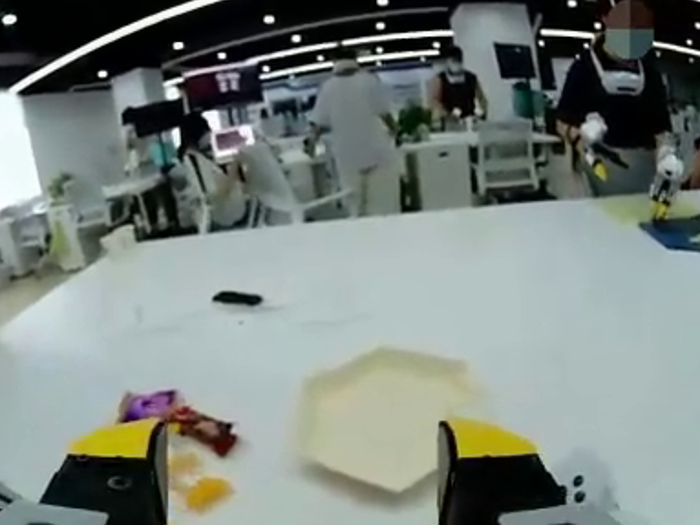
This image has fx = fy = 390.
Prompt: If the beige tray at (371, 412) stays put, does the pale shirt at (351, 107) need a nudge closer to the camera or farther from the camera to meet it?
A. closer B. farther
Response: A

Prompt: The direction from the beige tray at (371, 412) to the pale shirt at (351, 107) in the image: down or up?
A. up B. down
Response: A

